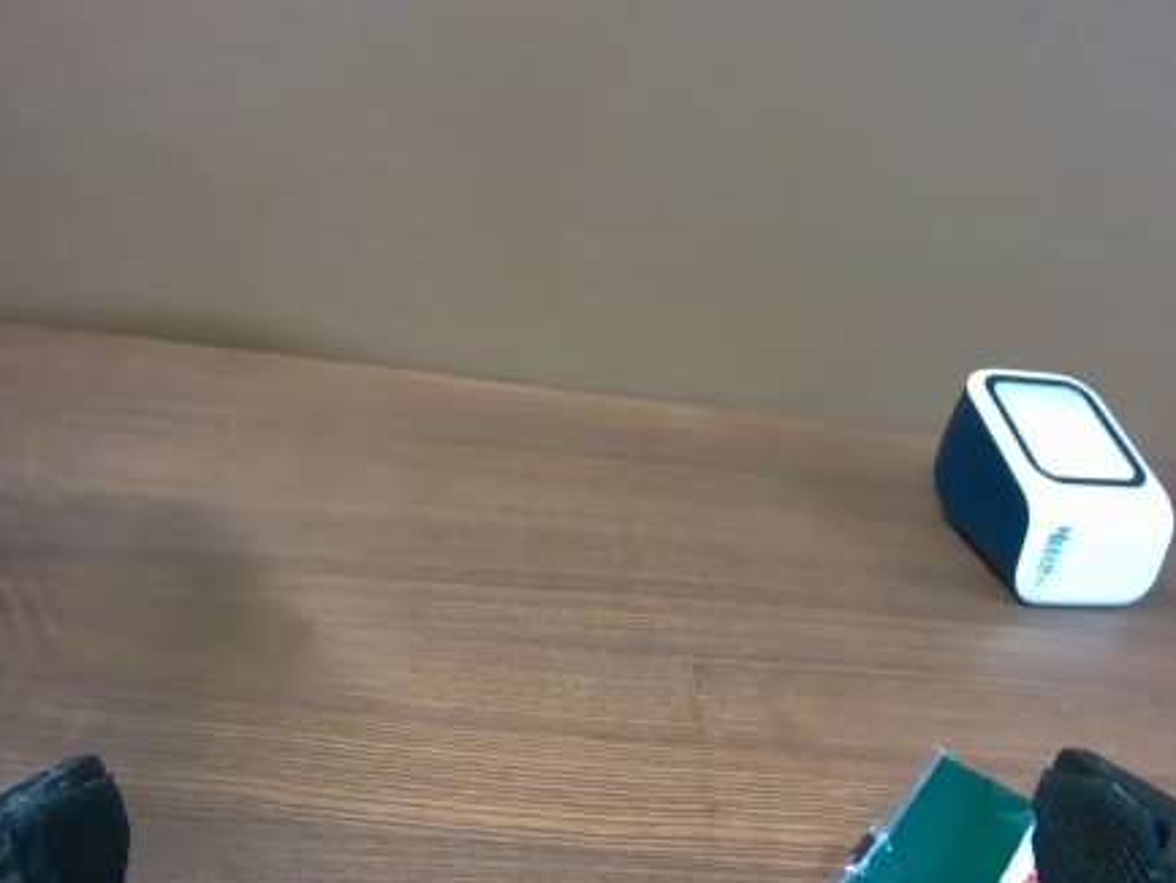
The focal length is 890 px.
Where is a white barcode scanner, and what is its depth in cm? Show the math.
Pixel: (1046, 484)
Edge pixels: (963, 394), (1145, 592)
Apparent size = sqrt((1145 - 963)^2 + (592 - 394)^2) = 269 px
True size: about 14.1 cm
Depth = focal length * true size / apparent size = 890 * 14.1 / 269 = 46.7 cm
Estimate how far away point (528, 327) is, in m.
0.606
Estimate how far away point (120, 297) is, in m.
0.591
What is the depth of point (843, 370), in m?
0.625
